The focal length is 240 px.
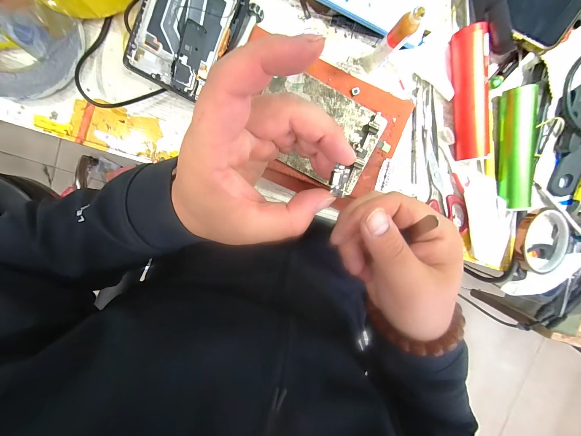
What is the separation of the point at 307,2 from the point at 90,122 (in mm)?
272

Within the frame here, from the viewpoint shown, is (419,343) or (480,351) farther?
(480,351)

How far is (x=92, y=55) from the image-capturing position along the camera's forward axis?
0.845ft

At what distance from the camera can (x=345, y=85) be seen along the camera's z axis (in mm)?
280

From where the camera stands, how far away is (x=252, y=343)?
0.195 metres

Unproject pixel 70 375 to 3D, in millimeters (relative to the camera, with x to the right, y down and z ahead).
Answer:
(-130, 92, 144)

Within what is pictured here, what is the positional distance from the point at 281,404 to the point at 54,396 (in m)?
0.132

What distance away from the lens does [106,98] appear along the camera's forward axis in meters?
0.266

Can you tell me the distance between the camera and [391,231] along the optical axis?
16.1 cm

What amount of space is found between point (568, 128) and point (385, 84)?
0.247 m

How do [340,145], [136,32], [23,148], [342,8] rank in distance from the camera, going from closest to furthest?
1. [340,145]
2. [136,32]
3. [342,8]
4. [23,148]

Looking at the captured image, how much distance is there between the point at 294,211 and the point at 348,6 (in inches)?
9.58

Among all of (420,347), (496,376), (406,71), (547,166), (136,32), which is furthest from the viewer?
(496,376)

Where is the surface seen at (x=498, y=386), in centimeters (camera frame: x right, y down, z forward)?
(119.8, 97.4, 141.1)

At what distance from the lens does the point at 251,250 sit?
14.53 inches

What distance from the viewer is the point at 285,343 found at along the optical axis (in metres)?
0.200

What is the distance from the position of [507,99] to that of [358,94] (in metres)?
0.182

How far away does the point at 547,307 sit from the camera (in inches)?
14.61

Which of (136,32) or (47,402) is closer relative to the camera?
(47,402)

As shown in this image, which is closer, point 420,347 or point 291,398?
point 291,398

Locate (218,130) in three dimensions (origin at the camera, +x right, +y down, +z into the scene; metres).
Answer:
(-0.035, -0.042, 0.119)

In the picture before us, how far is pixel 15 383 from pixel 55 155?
1.211m

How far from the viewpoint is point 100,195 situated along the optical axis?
19.8 centimetres
